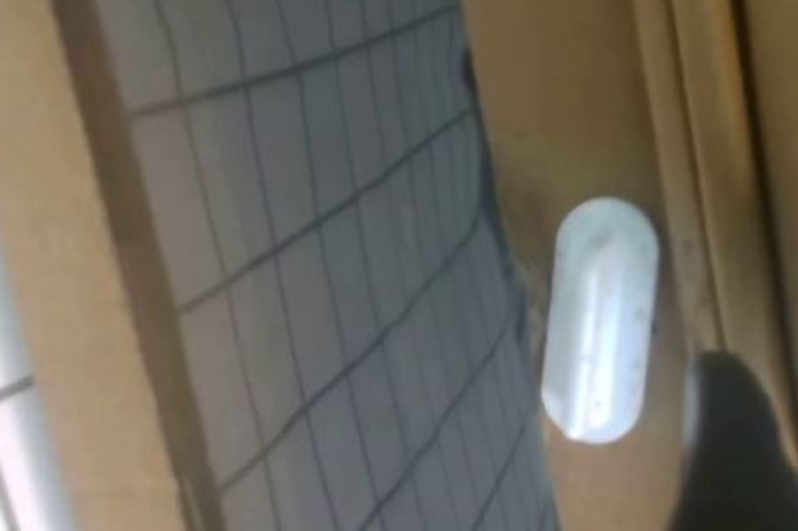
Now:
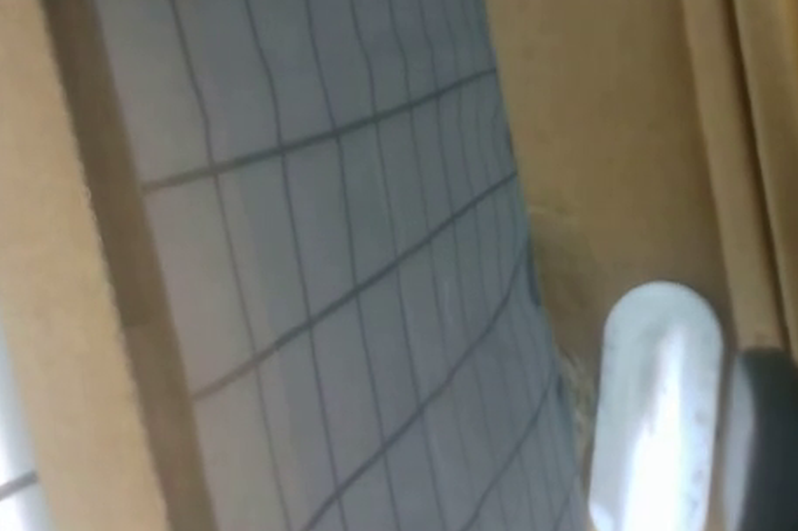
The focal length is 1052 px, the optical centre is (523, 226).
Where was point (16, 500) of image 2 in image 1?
[14, 401]
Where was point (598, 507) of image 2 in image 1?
[549, 393]
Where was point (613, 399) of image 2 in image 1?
[564, 299]
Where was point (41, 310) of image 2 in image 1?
[37, 226]
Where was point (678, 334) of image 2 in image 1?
[621, 242]
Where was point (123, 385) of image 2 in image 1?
[116, 295]
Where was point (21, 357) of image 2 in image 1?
[19, 270]
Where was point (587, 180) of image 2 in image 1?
[542, 108]
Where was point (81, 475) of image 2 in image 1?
[76, 378]
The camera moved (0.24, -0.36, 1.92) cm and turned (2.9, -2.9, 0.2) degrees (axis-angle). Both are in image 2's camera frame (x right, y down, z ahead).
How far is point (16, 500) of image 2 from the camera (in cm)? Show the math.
Match in image 1: (14, 401)
Lens distortion: small
With the camera's turn undone = (14, 401) rotated by (-2.9, 2.9, -0.2) degrees = (74, 453)
Shift in x = 74 − 16 = 58 px
Pixels from centre = 74 − 523 = -449 px
Depth = (focal length × move right − pixels from centre × move ahead) ÷ shift = (1052 × 0.24 − (-449) × 1.92) ÷ 58 = (252.48 − (-862.08)) ÷ 58 = 1114.56 ÷ 58 = 19.2 cm
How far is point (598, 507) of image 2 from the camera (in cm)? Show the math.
Match in image 1: (549, 393)
Lens distortion: small
With the camera's turn undone = (549, 393) rotated by (-2.9, 2.9, -0.2) degrees = (604, 448)
Shift in y = 448 − 507 = -59 px
Pixels from centre = 448 − 226 = 222 px
Depth = (focal length × move down − pixels from centre × move ahead) ÷ shift = (1052 × (-0.36) − 222 × 1.92) ÷ (-59) = (-378.72 − 426.24) ÷ (-59) = -804.96 ÷ (-59) = 13.6 cm
